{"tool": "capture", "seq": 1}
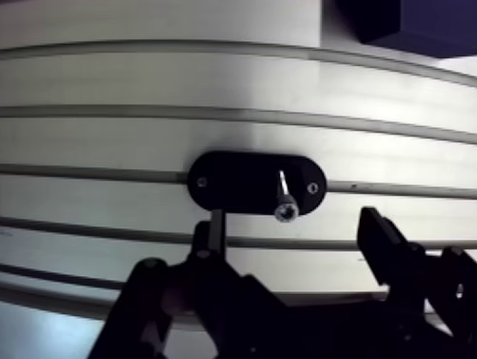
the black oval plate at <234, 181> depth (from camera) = 266 mm
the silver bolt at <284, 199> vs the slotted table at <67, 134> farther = the slotted table
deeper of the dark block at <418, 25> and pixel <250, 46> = pixel <250, 46>
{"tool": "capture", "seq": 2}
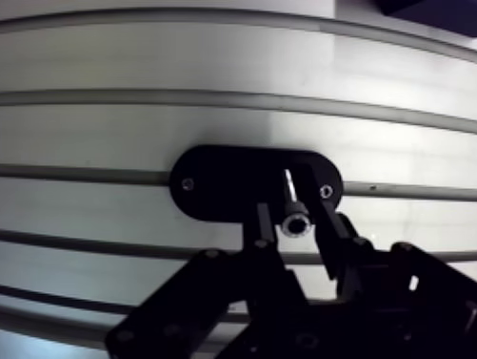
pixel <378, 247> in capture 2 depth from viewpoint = 239 mm
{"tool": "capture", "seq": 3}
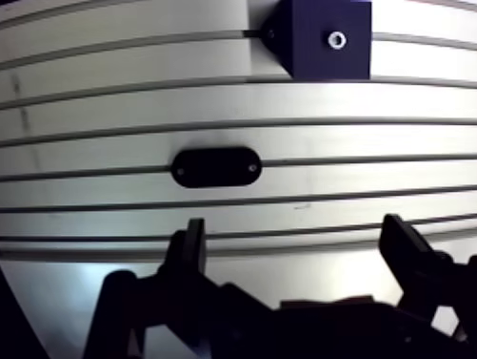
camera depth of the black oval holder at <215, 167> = 415 mm
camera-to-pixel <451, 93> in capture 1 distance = 264 mm
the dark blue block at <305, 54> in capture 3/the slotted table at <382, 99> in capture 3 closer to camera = the dark blue block
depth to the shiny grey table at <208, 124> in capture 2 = 215 mm
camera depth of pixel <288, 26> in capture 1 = 252 mm
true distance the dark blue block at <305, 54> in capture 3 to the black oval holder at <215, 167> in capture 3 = 169 mm
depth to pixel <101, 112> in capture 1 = 268 mm
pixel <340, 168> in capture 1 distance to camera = 277 mm
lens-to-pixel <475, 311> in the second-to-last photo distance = 93 mm
